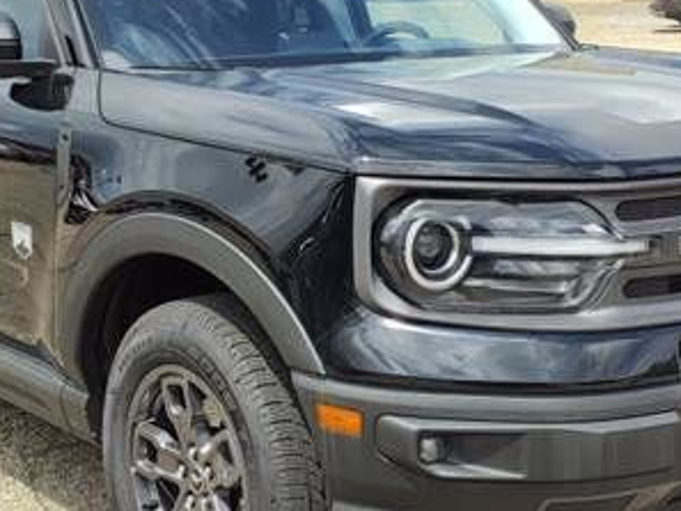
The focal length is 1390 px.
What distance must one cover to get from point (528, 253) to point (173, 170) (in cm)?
89

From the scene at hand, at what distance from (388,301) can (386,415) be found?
218 millimetres

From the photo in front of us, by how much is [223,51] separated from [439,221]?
1.18 meters

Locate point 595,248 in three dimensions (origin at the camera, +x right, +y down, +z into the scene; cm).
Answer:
(48, -1, 263)

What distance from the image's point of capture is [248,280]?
2.87 meters

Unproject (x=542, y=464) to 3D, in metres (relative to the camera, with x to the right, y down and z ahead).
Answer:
(0.37, 0.39, 2.58)

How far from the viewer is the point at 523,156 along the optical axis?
264 cm

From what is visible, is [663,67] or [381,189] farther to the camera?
[663,67]

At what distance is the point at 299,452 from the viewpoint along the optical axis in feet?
9.37

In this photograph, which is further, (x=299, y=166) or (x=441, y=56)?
(x=441, y=56)

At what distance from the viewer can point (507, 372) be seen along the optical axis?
2589mm

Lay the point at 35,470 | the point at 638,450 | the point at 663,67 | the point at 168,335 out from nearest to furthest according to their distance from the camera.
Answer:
the point at 638,450
the point at 168,335
the point at 663,67
the point at 35,470

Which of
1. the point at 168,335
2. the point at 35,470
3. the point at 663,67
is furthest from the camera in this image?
the point at 35,470

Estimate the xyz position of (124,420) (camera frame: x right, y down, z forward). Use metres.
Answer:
(-0.52, 0.40, 3.34)

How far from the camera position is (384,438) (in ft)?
8.66

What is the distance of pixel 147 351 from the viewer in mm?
3175

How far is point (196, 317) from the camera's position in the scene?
121 inches

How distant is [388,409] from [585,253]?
1.56 feet

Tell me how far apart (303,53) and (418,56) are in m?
0.36

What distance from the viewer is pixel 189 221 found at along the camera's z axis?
304cm

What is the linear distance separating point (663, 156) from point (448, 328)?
545 mm

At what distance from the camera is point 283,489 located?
284 centimetres

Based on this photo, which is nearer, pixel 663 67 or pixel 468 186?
pixel 468 186
